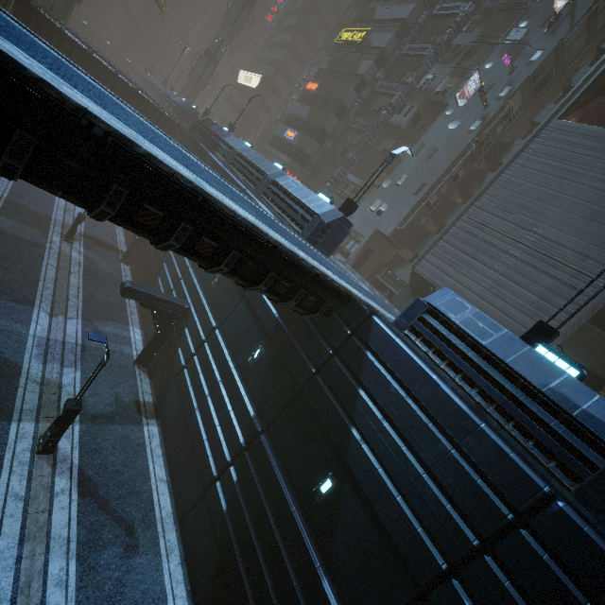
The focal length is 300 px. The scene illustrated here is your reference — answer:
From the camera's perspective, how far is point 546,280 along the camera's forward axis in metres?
16.5

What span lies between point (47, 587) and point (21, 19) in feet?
114

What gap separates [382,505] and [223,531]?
6.37m

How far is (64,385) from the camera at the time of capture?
1409cm

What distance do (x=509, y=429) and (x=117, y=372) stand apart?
58.4 feet

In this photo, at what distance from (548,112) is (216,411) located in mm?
30254

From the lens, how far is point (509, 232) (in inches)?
730

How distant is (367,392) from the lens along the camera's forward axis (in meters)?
9.34

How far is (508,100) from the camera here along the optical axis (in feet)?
75.7

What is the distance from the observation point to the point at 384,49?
29.9 m

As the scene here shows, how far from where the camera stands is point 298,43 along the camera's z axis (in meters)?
47.9

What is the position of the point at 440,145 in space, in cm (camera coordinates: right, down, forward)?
(1159, -1327, 2550)

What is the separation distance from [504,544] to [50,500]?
540 inches

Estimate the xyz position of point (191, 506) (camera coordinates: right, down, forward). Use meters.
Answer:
(-4.58, 8.40, 12.47)

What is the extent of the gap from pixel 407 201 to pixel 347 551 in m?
24.4

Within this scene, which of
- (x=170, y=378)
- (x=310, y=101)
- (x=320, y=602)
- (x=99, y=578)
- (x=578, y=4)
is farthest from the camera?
(x=310, y=101)

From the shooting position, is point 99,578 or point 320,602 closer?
point 320,602

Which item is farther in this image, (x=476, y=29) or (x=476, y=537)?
(x=476, y=29)

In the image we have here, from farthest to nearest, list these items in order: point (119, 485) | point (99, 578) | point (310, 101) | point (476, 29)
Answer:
point (310, 101)
point (476, 29)
point (119, 485)
point (99, 578)

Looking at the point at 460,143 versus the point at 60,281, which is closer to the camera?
the point at 60,281

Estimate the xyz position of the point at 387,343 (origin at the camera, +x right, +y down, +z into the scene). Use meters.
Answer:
(2.58, 1.25, 9.23)

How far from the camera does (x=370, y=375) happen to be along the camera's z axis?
9227 mm

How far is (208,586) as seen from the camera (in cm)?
1067
